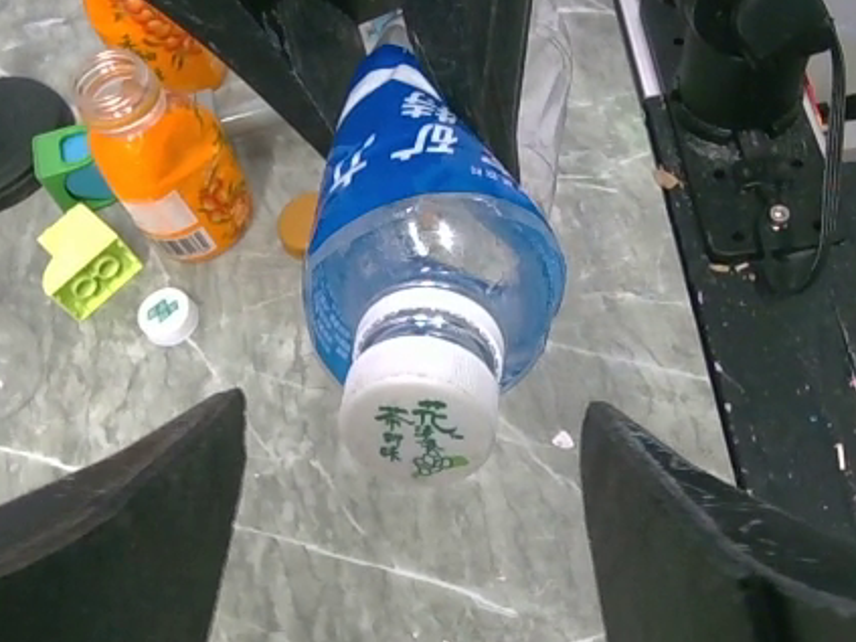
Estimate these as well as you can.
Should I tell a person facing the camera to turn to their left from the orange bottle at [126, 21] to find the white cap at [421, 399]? yes
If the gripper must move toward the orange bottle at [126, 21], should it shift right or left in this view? left
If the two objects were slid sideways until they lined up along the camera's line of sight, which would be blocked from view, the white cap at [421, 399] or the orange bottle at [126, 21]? the orange bottle
